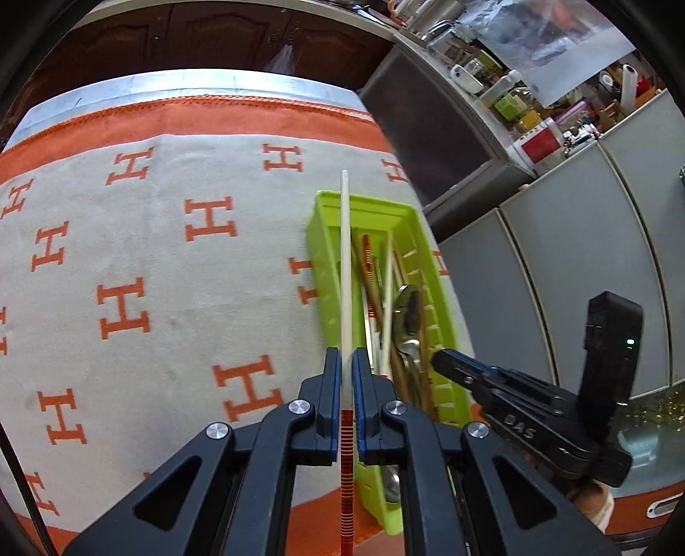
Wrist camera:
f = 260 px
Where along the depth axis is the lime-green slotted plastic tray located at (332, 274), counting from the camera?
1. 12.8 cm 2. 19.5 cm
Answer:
2
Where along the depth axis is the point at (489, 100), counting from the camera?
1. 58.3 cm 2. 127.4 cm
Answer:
1
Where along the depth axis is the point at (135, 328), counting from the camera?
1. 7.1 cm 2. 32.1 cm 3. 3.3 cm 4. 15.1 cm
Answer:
4
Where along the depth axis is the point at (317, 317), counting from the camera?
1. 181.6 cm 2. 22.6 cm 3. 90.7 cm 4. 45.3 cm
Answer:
2
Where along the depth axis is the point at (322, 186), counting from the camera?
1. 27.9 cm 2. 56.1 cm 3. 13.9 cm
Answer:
1
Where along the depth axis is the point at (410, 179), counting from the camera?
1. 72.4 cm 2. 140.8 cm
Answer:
1
